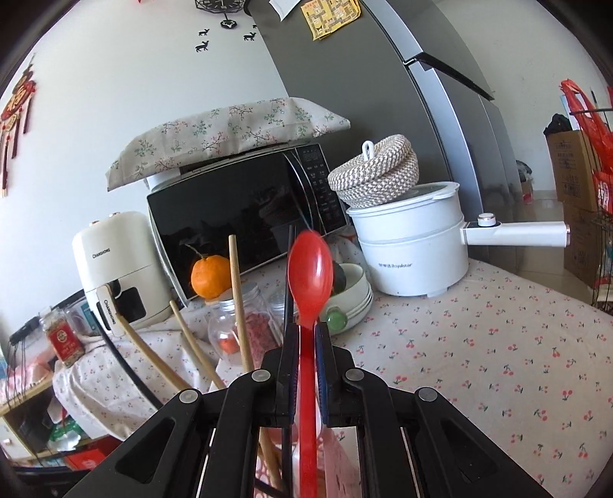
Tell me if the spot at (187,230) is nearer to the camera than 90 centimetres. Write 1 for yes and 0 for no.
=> 1
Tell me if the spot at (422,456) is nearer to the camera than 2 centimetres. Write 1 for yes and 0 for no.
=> 0
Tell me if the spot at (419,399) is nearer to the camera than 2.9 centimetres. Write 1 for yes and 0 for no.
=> 0
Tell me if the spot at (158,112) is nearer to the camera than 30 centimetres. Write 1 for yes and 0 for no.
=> 0
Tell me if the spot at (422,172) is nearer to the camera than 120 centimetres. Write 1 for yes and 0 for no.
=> 1
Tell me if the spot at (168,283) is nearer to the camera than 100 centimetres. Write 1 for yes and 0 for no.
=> 1
